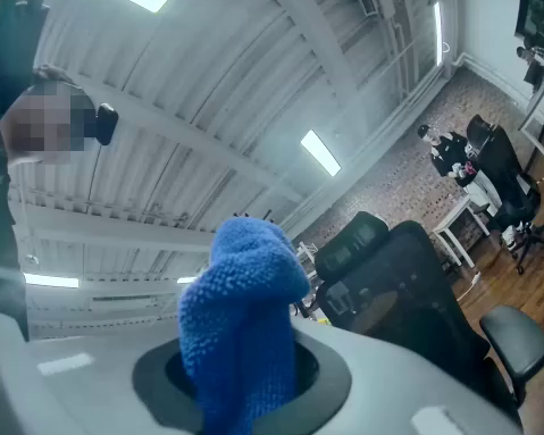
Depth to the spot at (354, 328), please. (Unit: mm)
529 millimeters.
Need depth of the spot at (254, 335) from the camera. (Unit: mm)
61 millimeters.
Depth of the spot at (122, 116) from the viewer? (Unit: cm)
88.4 centimeters.
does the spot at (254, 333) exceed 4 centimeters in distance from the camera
Yes.
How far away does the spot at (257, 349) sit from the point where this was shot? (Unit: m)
0.059 meters.
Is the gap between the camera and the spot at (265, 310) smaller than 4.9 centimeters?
No.
